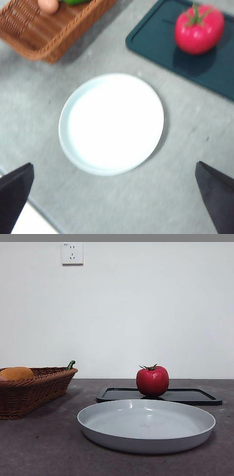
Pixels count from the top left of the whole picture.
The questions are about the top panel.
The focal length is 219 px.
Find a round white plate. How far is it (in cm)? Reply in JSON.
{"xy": [111, 123], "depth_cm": 39.3}
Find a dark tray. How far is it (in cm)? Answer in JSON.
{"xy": [227, 73], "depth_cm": 38.0}
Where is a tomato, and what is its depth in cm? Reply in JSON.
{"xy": [199, 28], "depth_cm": 35.6}
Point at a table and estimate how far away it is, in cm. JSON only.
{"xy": [13, 102], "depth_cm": 46.5}
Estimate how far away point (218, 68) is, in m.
0.39
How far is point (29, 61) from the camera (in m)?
0.50
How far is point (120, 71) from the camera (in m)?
0.44
